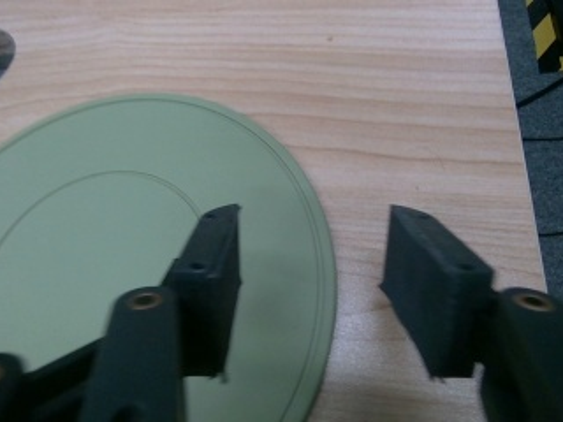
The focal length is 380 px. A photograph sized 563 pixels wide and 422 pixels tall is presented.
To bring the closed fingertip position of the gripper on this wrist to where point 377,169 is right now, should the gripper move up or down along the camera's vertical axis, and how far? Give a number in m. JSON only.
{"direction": "up", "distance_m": 0.021}

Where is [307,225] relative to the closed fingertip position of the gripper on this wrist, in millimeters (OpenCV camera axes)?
(0, -1, 15)

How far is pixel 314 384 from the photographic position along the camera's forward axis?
109 millimetres

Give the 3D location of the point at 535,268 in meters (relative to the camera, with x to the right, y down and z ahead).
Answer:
(0.079, 0.018, 0.118)

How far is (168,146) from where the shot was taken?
5.81 inches

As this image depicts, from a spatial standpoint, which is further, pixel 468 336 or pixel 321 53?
pixel 321 53

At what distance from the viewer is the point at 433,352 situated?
75 millimetres

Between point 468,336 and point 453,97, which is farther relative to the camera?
point 453,97

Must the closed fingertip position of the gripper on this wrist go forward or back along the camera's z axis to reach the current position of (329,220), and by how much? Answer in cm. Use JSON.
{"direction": "forward", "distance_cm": 2.0}

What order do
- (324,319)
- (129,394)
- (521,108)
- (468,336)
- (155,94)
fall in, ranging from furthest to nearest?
1. (521,108)
2. (155,94)
3. (324,319)
4. (468,336)
5. (129,394)

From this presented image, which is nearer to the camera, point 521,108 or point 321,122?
point 321,122

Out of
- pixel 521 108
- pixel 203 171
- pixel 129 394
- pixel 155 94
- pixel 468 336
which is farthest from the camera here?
pixel 521 108

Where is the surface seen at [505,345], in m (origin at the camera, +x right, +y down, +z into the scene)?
(0.036, 0.022, 0.062)

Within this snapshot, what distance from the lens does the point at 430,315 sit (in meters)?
0.076

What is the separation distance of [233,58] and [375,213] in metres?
0.094

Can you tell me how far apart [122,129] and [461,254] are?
13.4cm

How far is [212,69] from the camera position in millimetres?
167

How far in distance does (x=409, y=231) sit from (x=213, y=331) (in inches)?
1.82

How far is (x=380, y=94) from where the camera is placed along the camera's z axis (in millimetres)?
152

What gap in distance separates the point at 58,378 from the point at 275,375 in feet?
0.212

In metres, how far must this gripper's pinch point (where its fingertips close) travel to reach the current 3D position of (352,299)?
0.027

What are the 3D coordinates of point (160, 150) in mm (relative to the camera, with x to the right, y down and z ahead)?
(-46, -23, 147)

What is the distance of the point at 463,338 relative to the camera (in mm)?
70

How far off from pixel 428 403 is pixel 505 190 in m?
0.074

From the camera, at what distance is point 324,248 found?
0.405 feet

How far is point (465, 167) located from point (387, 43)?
0.066 metres

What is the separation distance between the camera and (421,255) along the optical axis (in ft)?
0.257
